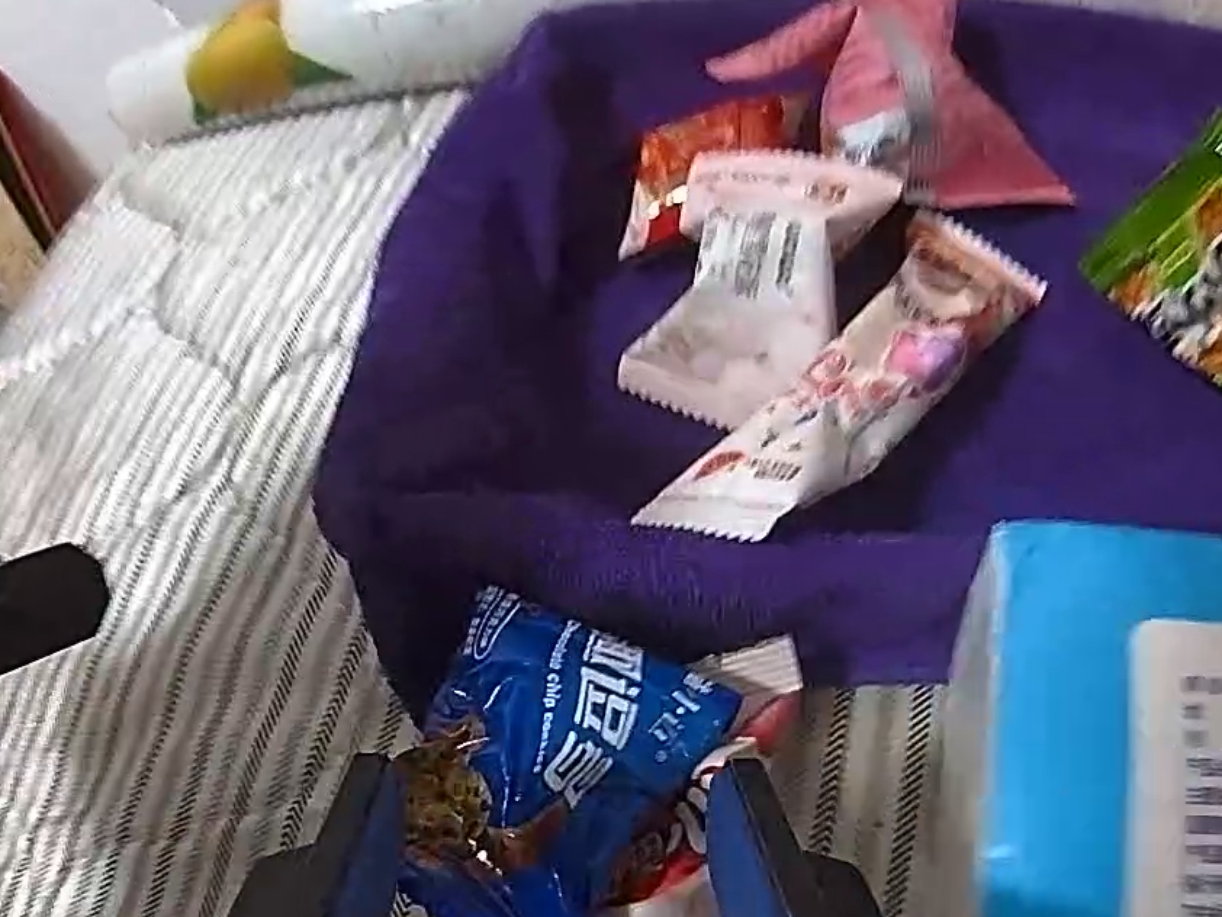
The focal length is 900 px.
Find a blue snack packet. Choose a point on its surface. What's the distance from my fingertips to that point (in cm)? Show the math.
Where the fingertips would meet: pixel (562, 797), depth ~ 12.9 cm
Blue snack packet: pixel (555, 733), depth ~ 14.5 cm
Ahead = object depth - fingertip depth = 14.5 - 12.9 = 1.6 cm
Right of the fingertips ~ -0.1 cm
Down from the fingertips ~ -0.7 cm
Total distance = sqrt(ahead**2 + right**2 + down**2) = sqrt(1.6**2 + (-0.1)**2 + (-0.7)**2) = 1.7 cm
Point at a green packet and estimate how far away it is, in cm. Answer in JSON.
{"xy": [1216, 256], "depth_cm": 14.7}
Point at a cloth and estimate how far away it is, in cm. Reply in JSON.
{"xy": [491, 451], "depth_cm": 18.7}
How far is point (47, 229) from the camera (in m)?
0.633
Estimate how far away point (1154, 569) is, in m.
0.106
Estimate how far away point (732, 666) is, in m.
0.159
